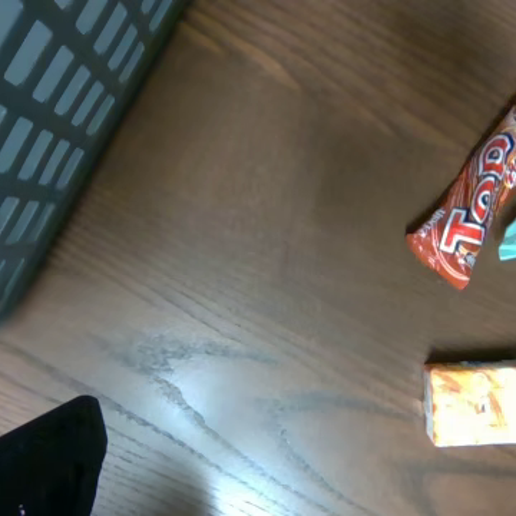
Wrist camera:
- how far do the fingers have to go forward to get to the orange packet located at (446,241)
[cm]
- Roughly 21.6 cm.
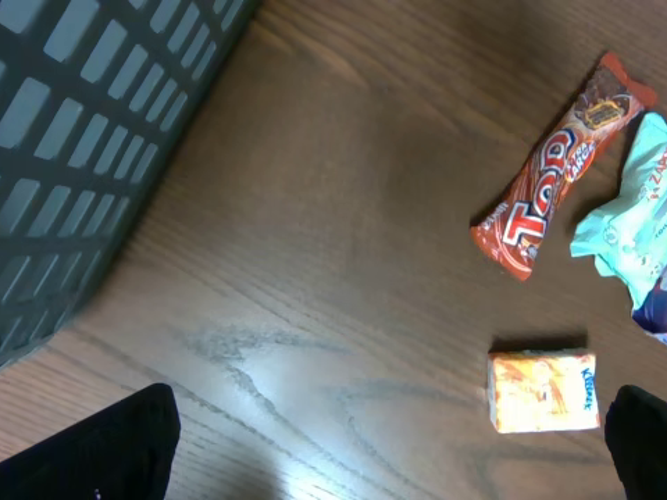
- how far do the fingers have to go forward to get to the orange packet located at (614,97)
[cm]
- Roughly 26.8 cm.
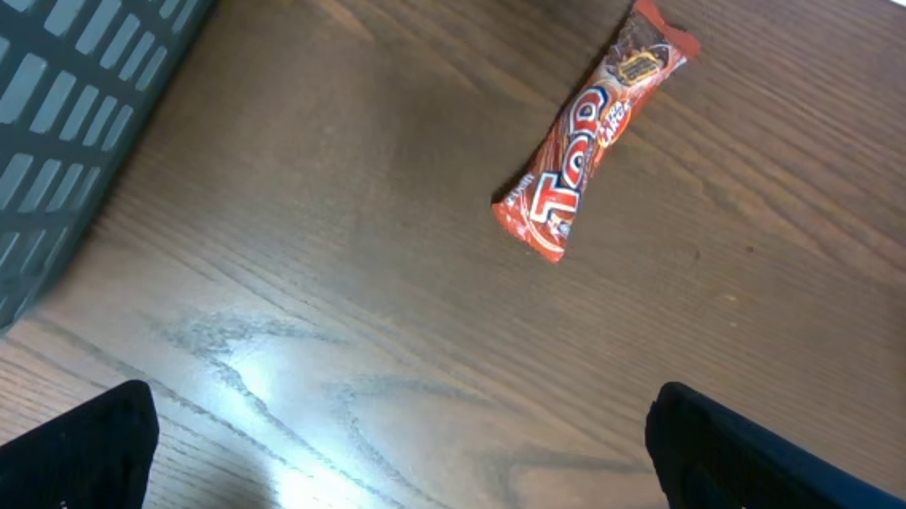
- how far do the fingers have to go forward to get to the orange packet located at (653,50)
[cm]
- Roughly 27.8 cm.
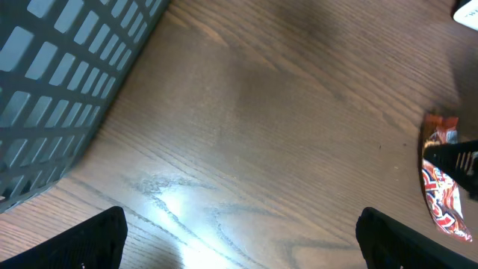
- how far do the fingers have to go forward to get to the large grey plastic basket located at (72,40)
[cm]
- Roughly 11.8 cm.
